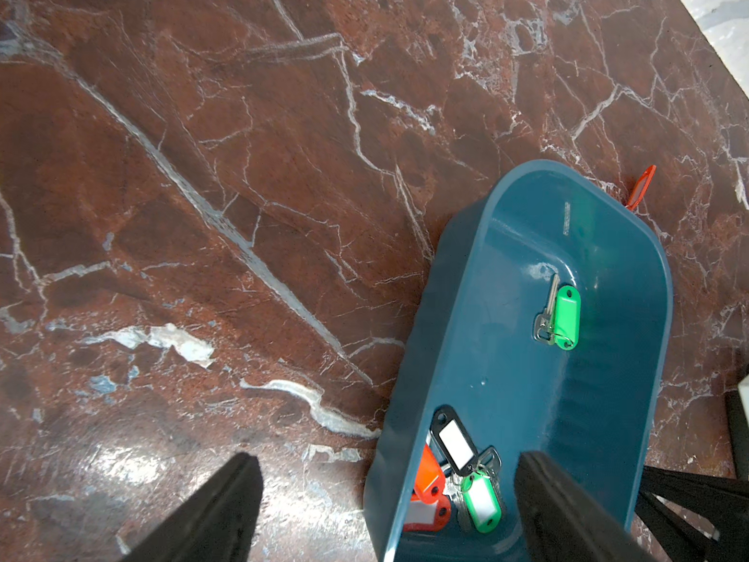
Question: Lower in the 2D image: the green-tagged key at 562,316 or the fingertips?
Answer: The fingertips.

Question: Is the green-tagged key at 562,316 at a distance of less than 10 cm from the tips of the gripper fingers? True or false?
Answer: False.

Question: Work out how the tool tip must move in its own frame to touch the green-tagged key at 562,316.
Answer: Right: 14.1 cm, then down: 4.9 cm, then forward: 15.9 cm.

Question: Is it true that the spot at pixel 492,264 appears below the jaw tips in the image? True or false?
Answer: False.

